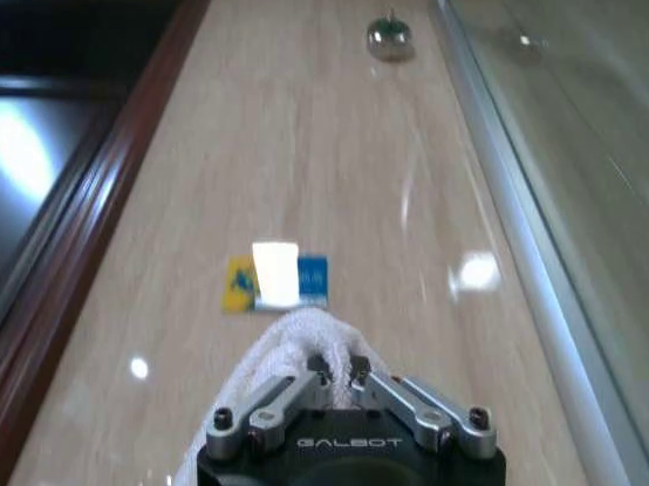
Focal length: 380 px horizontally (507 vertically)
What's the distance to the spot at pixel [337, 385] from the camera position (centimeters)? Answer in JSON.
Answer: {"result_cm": 18.2}
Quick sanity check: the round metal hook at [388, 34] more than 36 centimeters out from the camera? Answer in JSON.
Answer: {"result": true}
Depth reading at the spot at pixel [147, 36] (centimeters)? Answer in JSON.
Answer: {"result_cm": 92.3}
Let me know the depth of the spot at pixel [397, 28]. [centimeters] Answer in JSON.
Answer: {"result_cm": 76.1}
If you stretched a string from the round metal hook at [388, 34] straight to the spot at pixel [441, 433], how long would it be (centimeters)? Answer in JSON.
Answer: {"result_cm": 72.7}
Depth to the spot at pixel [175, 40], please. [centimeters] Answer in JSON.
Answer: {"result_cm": 76.2}
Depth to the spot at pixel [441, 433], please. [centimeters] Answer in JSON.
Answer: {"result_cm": 12.8}
